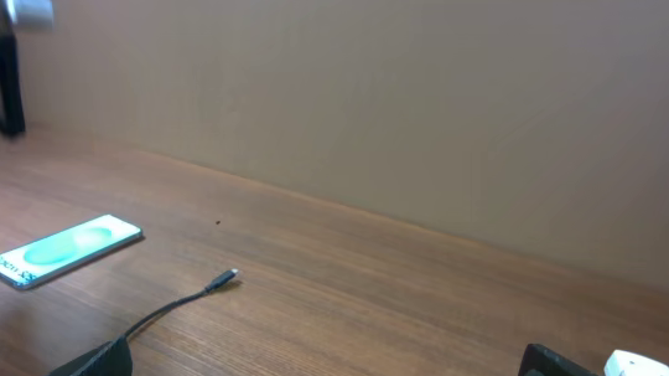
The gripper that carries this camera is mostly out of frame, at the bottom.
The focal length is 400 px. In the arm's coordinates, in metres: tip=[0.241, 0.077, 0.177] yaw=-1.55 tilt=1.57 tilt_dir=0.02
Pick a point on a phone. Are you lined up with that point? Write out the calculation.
Phone: pixel (39, 261)
Where the gripper would land, going straight down: below the picture
Offset right in the picture ≈ -0.278 m
Offset up in the picture ≈ 0.284 m
Picture right, in the arm's axes = (cos(yaw), sin(yaw)) = (cos(-1.55), sin(-1.55)) = (0.021, -1.000)
Picture up, in the arm's axes = (-sin(yaw), cos(yaw)) = (1.000, 0.021)
Move = offset right × picture right + offset up × picture up = -0.278 × (0.021, -1.000) + 0.284 × (1.000, 0.021) = (0.278, 0.284) m
Goal = tip + move = (0.241, 0.077) + (0.278, 0.284) = (0.519, 0.361) m
Length of the move = √(0.278² + 0.284²) = 0.397 m
Lined up (within 0.02 m)? 0.397 ≥ 0.02, so no
